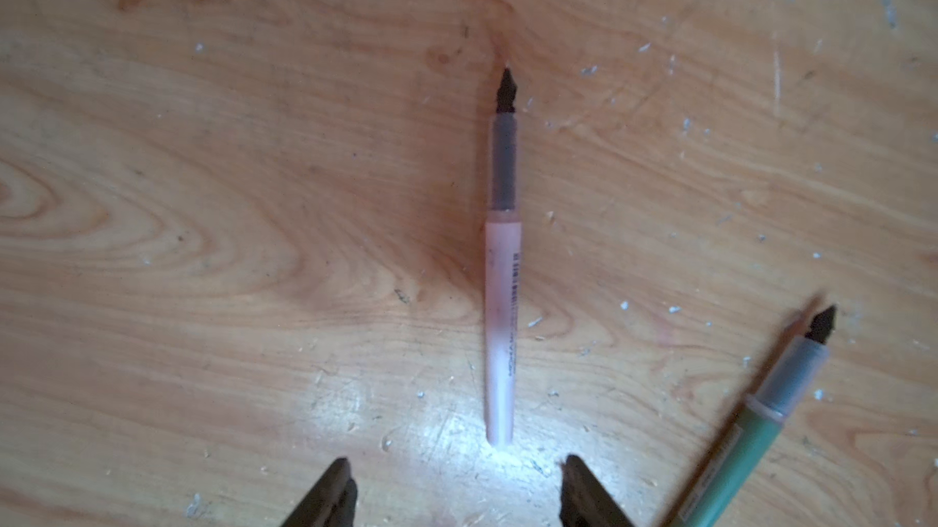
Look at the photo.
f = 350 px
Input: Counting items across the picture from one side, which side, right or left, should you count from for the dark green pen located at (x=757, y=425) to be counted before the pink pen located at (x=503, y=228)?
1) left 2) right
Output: 2)
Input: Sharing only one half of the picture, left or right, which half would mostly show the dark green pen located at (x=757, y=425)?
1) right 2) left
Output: 1)
